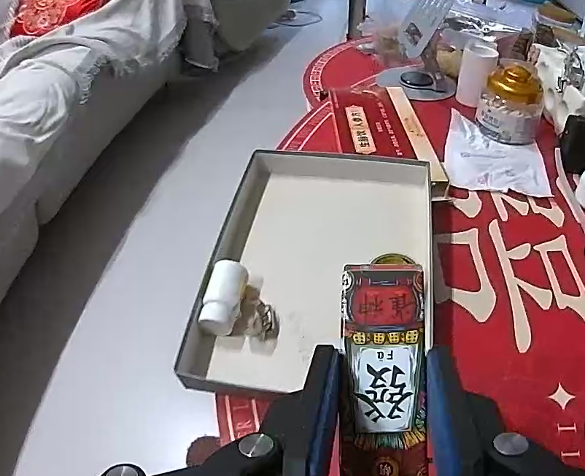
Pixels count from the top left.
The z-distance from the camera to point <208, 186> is 51.8 in.
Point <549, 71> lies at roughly 25.3 in from the camera.
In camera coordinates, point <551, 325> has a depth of 15.3 in.
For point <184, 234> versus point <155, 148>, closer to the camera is point <184, 234>.
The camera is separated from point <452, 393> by 3.4 in.
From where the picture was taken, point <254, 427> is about 13.7 in away.
